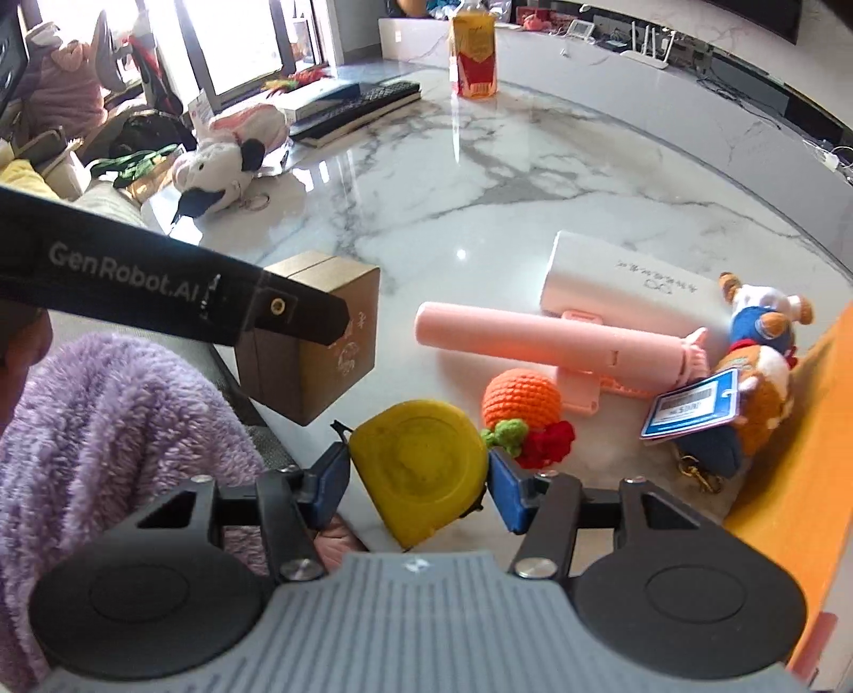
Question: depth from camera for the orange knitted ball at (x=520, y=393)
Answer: The orange knitted ball at (x=520, y=393) has a depth from the camera of 0.190 m.

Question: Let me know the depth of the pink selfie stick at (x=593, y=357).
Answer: The picture puts the pink selfie stick at (x=593, y=357) at a depth of 0.205 m.

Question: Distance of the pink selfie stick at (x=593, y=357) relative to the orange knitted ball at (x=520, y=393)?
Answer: Measured in 3D, the distance from the orange knitted ball at (x=520, y=393) to the pink selfie stick at (x=593, y=357) is 0.052 m.

